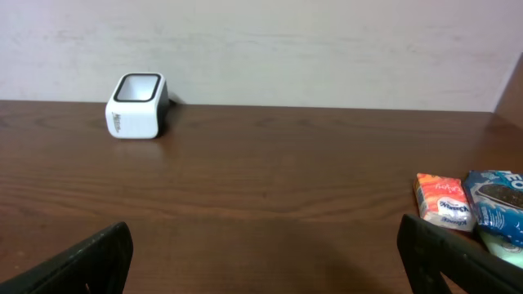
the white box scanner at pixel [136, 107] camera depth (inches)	17
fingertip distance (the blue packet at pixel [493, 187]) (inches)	13
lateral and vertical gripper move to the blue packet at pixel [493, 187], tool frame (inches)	right 10; down 4
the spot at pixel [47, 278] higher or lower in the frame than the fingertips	lower
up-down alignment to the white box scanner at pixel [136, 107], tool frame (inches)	down 2
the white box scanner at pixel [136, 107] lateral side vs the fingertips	left
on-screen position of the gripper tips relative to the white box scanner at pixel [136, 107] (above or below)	below
